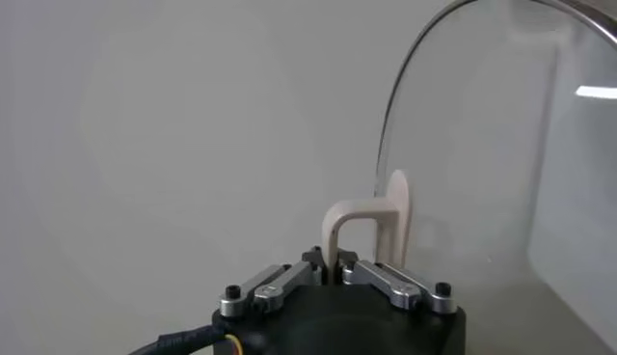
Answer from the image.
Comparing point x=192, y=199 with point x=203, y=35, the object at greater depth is point x=192, y=199.
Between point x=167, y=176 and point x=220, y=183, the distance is 11.4 cm.
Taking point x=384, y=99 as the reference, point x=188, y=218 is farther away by 12.7 cm.
